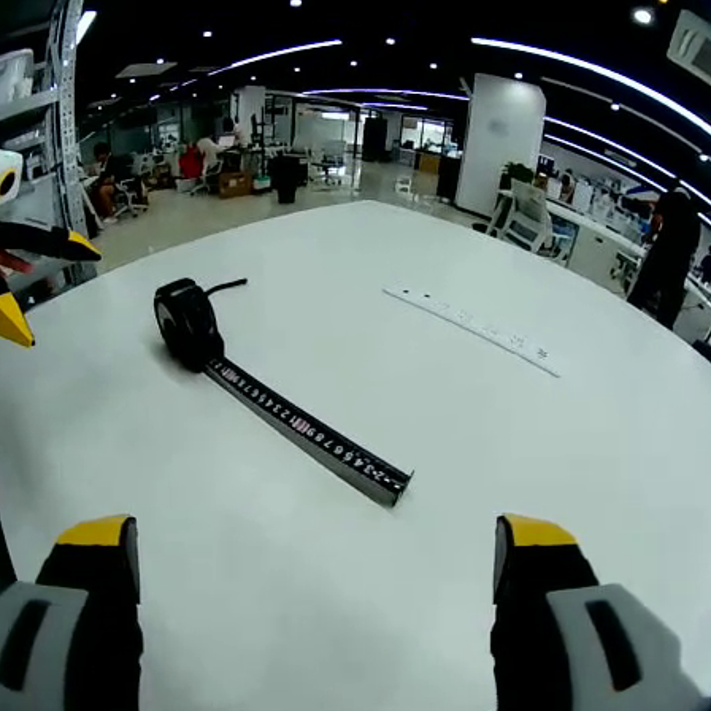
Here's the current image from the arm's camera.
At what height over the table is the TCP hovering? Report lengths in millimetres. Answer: Approximately 103 millimeters
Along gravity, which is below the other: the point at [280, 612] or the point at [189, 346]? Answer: The point at [280, 612]
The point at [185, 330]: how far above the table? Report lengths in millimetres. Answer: Approximately 49 millimeters
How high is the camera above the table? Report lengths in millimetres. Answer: Approximately 230 millimeters
